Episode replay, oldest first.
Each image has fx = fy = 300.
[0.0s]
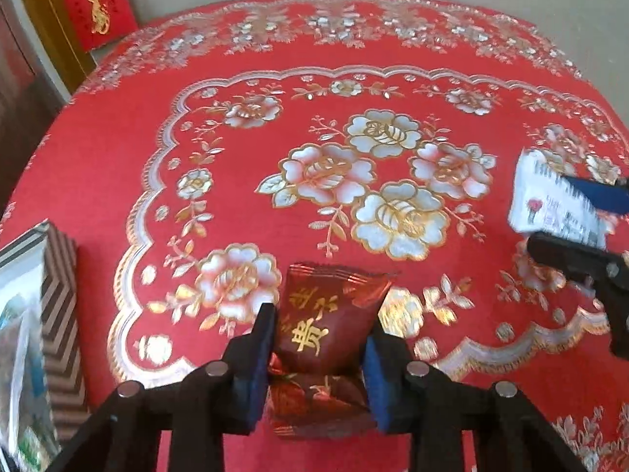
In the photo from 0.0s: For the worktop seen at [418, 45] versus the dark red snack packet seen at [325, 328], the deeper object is the worktop.
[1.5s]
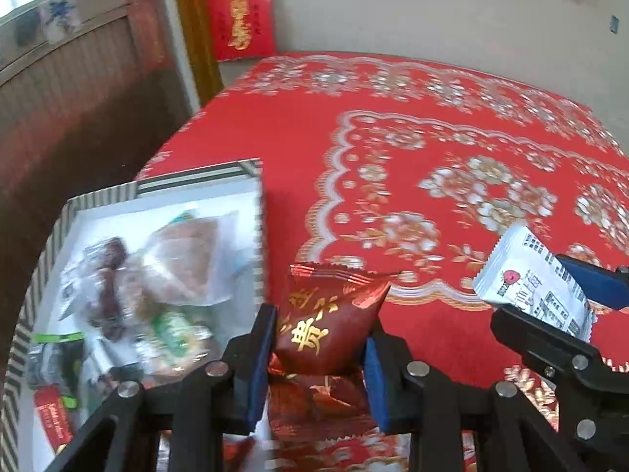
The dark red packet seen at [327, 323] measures 3.4 centimetres across.
